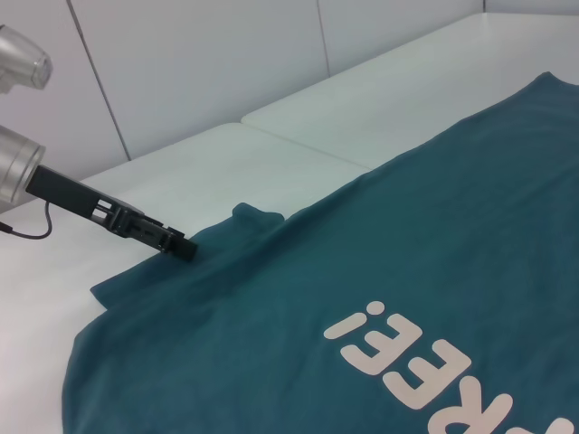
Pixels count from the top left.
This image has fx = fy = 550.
Input: How far does the camera sit from the spot at (x=460, y=340) in cm? Digits only.
Output: 37.4
Input: Estimate how far the spot at (x=369, y=18) lies from the spot at (x=143, y=71) in the physical scene. In cm, please. Digits only.
Output: 44.8
Input: Taking the spot at (x=217, y=165) as the reference, how far behind it is the spot at (x=263, y=33) in depth in cm? Digits only.
Output: 15.9
Input: Where along the depth axis is the spot at (x=143, y=71), counting from the camera in cm? Digits only.
Output: 82.6
Input: Camera-to-spot at (x=214, y=242) range in cm? Digits only.
Output: 55.9
Input: How far is the spot at (x=369, y=18) from where the picture was taken in cm? Digits only.
Output: 103.2
